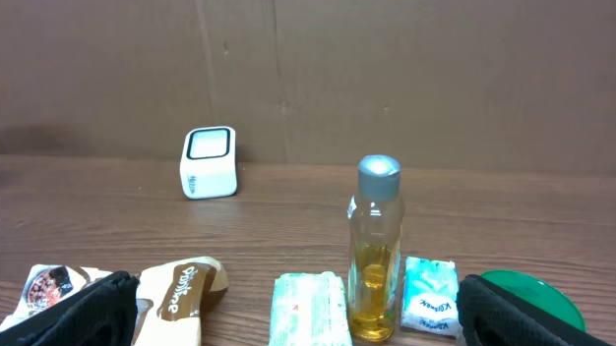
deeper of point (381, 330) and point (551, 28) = point (551, 28)
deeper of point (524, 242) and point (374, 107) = point (374, 107)
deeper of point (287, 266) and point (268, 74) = point (268, 74)
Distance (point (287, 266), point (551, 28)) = 52.1 centimeters
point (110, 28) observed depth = 61.9 centimeters
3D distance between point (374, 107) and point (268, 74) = 20.5 centimeters
